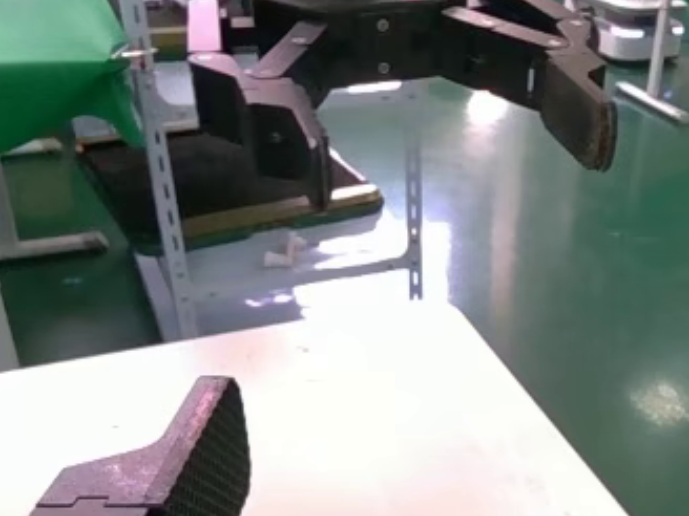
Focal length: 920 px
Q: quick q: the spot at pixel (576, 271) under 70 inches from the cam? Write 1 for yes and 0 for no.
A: 0
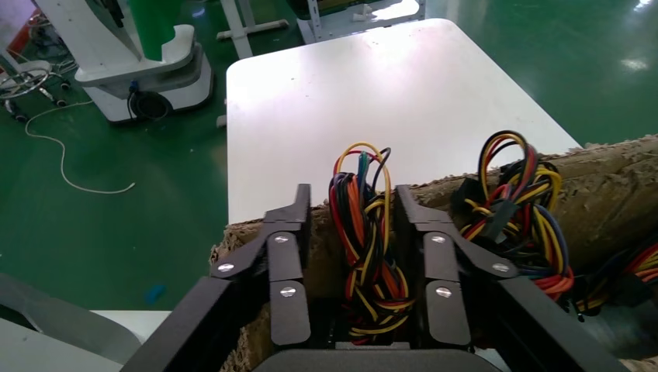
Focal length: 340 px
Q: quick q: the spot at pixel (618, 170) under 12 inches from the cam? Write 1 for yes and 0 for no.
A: 1
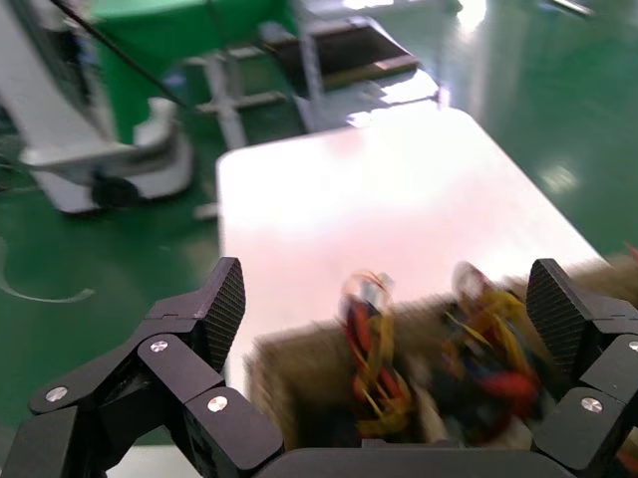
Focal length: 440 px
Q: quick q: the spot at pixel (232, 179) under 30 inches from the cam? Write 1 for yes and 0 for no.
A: 0
